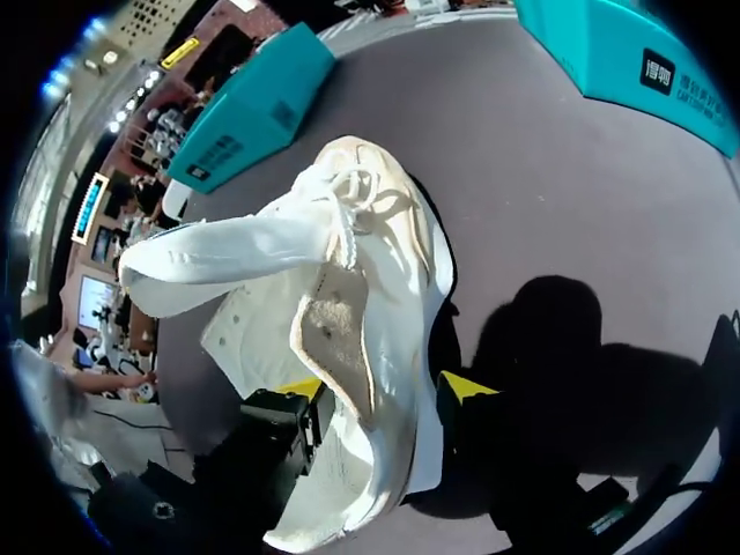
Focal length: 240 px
Give the depth of the shoe located at (360, 290) relative to the camera. Measure in centimetres. Roughly 9.3 centimeters from the viewpoint.
The spot at (471, 219) is how far from the camera in centimetres? Roughly 17.3 centimeters.
Hey, which is nearer the camera, the spot at (474, 111) or the spot at (523, 178)? That's the spot at (523, 178).
How far back from the lens is the spot at (500, 168) in centimetres? The spot at (500, 168) sits about 17.0 centimeters away.
